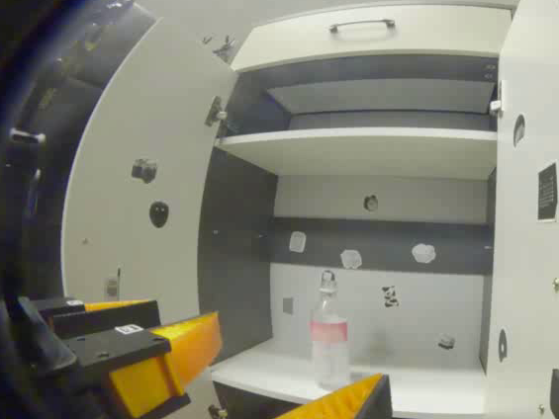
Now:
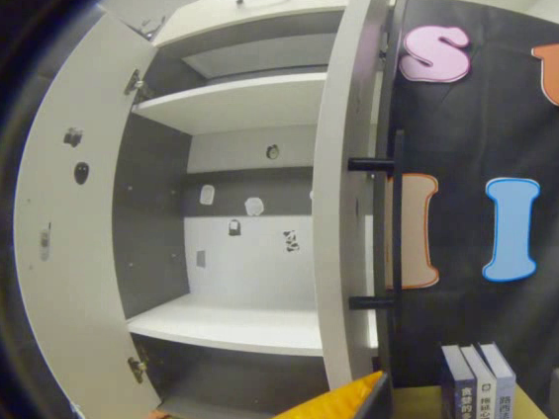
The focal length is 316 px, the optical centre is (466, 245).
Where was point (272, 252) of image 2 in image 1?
[368, 306]
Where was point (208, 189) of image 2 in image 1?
[298, 236]
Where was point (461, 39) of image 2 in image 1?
hidden
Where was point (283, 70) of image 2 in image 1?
[376, 114]
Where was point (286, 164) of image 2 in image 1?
[386, 217]
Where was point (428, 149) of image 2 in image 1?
hidden
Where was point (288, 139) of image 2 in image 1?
[388, 190]
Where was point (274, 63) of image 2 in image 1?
[367, 106]
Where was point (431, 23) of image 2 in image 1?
hidden
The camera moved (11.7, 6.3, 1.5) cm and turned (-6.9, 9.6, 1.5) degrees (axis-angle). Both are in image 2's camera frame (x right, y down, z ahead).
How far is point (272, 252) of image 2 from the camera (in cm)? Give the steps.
In image 1: (368, 306)
Lens distortion: too large to triangulate
Estimated depth ≈ 60.1 cm
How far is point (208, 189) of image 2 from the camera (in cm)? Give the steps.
In image 1: (298, 236)
Lens distortion: too large to triangulate
Estimated depth ≈ 53.7 cm
